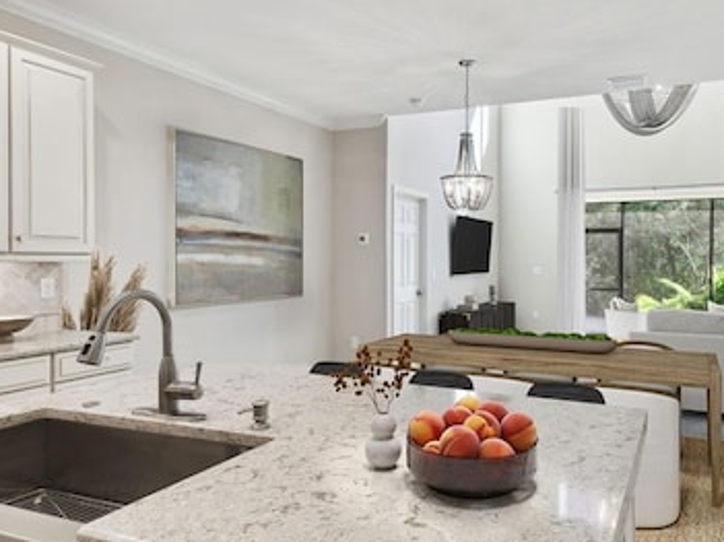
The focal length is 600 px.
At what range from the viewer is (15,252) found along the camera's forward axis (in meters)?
3.15

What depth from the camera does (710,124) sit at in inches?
314

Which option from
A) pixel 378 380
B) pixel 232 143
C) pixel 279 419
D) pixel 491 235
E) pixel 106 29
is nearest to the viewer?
pixel 279 419

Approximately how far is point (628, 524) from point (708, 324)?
168 inches

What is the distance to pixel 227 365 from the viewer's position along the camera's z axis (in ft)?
7.54

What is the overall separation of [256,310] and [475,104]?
2604 mm

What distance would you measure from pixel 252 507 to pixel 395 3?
112 inches

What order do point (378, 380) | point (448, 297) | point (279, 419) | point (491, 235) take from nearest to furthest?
point (279, 419), point (378, 380), point (448, 297), point (491, 235)

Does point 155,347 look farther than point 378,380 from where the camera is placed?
Yes

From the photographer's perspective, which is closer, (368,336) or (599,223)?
(368,336)

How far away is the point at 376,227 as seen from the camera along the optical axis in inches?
234

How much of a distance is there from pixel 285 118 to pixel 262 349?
2067 mm

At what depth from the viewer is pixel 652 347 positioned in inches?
147

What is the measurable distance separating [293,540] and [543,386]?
1759 mm

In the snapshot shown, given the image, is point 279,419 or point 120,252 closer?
point 279,419

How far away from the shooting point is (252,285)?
5056 mm

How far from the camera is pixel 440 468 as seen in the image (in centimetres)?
102

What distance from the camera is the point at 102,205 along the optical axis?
153 inches

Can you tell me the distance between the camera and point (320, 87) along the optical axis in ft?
16.0

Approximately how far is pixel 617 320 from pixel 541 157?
130 inches

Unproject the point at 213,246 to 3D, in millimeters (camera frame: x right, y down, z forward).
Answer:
(-1084, -192, 4666)

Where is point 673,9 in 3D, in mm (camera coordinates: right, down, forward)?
(1705, -1433, 3030)

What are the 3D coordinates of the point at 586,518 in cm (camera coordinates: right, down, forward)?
(37, 40, 94)
